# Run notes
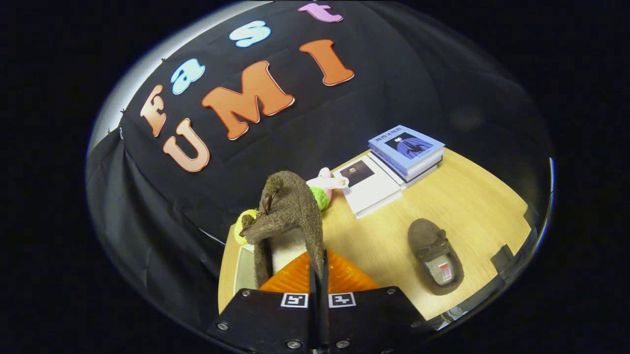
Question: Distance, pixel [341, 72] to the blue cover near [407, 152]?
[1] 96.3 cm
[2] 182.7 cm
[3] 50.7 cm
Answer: 3

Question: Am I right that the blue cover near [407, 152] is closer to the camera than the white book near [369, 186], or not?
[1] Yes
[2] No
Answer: 1

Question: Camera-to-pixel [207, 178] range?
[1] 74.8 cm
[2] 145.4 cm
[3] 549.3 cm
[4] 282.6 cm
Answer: 1

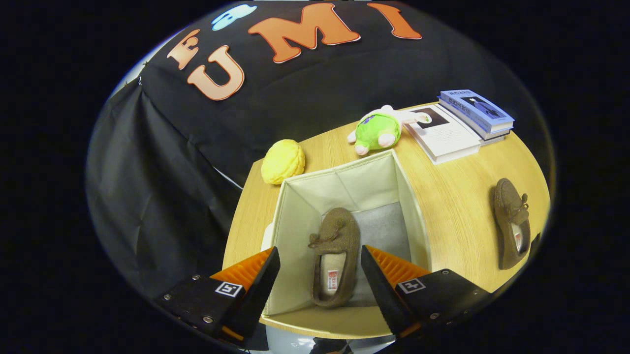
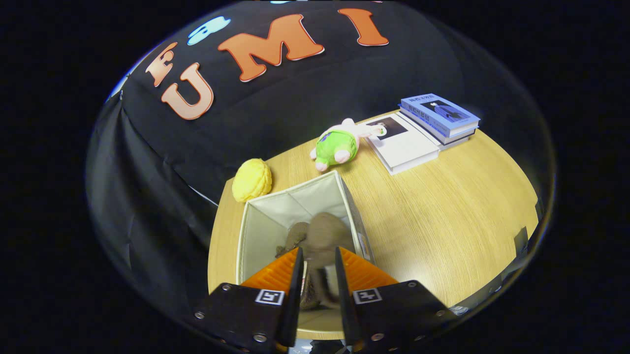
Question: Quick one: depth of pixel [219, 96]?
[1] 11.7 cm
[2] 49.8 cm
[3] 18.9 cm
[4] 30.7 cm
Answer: 2

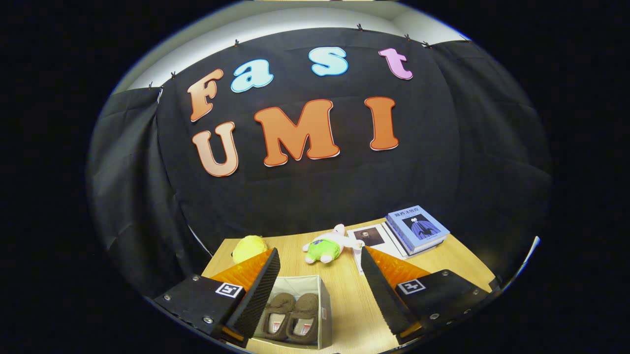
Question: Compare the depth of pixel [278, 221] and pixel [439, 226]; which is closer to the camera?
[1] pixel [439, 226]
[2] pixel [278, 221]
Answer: 1

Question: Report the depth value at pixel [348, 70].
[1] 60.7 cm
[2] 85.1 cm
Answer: 1

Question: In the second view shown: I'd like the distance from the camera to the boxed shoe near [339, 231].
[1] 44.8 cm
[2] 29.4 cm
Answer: 2

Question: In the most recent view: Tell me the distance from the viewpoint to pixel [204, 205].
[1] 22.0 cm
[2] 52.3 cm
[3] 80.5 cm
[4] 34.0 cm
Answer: 3

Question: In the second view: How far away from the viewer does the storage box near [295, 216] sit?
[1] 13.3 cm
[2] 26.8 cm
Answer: 2

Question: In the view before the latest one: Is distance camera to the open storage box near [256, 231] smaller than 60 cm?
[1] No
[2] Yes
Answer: 2

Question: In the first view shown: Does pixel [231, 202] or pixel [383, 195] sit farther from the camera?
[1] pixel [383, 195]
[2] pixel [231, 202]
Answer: 2

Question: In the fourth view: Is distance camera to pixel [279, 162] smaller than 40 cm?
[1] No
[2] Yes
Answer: 1

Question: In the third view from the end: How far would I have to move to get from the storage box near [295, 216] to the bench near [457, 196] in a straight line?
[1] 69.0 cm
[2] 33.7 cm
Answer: 2

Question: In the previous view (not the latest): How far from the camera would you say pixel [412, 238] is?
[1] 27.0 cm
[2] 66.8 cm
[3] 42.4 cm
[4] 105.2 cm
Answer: 1

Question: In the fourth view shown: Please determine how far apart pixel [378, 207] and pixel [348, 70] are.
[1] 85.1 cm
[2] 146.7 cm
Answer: 1

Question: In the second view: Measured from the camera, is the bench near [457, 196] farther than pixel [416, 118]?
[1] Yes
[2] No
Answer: 2

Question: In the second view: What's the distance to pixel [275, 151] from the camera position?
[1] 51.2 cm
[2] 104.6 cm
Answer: 1

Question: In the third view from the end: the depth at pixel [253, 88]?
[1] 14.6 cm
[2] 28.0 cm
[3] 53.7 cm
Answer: 3

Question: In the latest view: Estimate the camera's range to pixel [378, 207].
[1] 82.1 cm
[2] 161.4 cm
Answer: 1

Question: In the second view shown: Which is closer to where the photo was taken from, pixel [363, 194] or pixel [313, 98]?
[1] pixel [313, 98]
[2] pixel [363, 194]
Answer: 2

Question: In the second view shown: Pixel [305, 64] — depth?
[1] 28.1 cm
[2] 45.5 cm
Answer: 2

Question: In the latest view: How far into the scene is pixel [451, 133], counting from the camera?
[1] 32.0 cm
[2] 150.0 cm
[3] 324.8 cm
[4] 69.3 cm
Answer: 4

